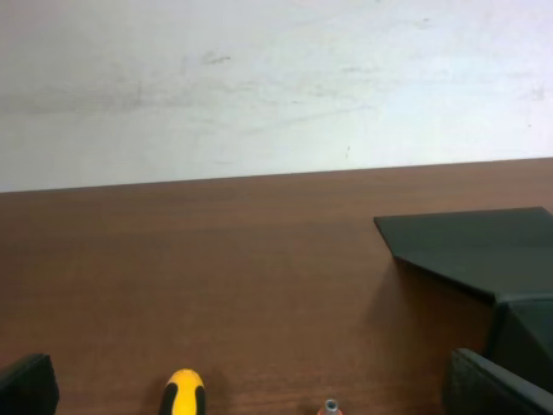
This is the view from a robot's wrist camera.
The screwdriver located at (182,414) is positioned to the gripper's left.
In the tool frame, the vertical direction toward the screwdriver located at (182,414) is down.
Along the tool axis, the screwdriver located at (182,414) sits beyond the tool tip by 0.100 meters.
